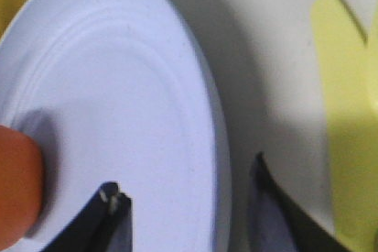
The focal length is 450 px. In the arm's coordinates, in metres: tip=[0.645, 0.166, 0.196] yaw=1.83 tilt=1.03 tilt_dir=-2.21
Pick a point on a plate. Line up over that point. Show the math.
Plate: pixel (106, 126)
Going straight down, the gripper lands at: (308, 223)
Error right in the picture ≈ -0.113 m
Error up in the picture ≈ 0.058 m
Picture right, in the arm's axes = (cos(yaw), sin(yaw)) = (cos(1.83), sin(1.83)) = (-0.256, 0.967)
Picture up, in the arm's axes = (-sin(yaw), cos(yaw)) = (-0.967, -0.256)
Move = error right × picture right + error up × picture up = -0.113 × (-0.256, 0.967) + 0.058 × (-0.967, -0.256) = (-0.027, -0.124) m
Target = tip + move = (0.645, 0.166) + (-0.027, -0.124) = (0.618, 0.042) m
Distance to move = √((-0.027)² + (-0.124)²) = 0.127 m
Lined up before the move (within 0.02 m)? 0.127 ≥ 0.02, so no
